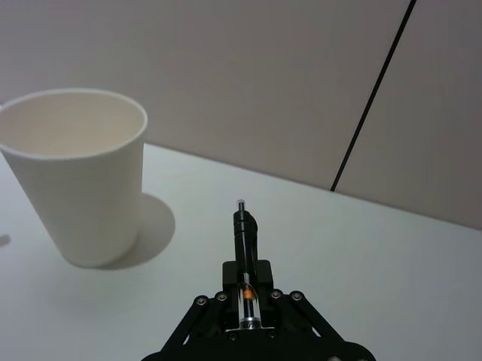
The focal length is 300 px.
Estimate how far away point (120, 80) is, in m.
0.342
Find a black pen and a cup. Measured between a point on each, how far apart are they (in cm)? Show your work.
Black pen: pixel (245, 234), depth ≈ 16.7 cm
Cup: pixel (79, 173), depth ≈ 17.7 cm
Offset across the image ≈ 10.5 cm
Depth offset = 17.7 − 16.7 = 1.0 cm
Total distance = √(offset across the image² + depth offset²) = √(10.5² + 1.0²) = 10.5 cm
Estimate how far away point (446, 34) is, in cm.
23.1
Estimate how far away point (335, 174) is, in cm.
33.4
